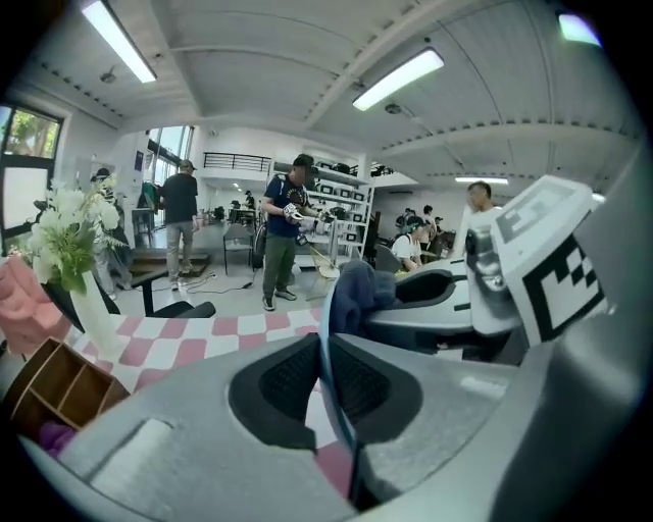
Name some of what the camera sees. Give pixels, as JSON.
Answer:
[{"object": "plate", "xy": [324, 331]}]

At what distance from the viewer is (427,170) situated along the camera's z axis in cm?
359.0

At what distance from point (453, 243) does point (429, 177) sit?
91.10 inches

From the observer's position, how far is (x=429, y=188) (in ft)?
15.211

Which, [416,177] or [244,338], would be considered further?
[416,177]

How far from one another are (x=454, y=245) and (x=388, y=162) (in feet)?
11.595

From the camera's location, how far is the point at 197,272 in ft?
6.618

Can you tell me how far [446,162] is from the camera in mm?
2789

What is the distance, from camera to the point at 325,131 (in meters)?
2.630

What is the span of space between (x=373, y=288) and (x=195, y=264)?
3.056 meters

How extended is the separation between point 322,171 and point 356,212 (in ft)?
3.525

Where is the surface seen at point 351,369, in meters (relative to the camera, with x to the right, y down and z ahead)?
(0.017, 0.064, 0.078)

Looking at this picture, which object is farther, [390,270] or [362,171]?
[362,171]

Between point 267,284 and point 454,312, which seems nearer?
point 454,312

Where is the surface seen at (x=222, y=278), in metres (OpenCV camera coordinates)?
(-1.538, 0.308, 2.138)

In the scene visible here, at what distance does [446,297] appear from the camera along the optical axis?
0.097 metres

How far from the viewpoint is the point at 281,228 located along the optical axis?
1.483 metres

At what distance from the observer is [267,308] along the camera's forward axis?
166.7 centimetres
